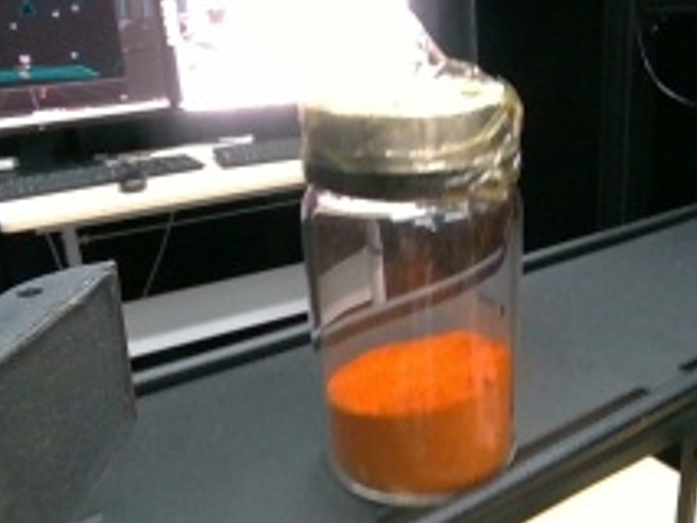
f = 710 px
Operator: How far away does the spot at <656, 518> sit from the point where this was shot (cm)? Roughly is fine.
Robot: 56
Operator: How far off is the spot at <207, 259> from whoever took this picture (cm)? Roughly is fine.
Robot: 189
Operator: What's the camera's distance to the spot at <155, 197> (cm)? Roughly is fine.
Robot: 144
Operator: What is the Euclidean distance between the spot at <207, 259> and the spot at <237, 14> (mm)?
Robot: 666
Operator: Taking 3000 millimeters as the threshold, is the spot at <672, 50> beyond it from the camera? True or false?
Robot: false
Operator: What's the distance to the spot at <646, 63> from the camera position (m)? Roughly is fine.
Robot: 1.25
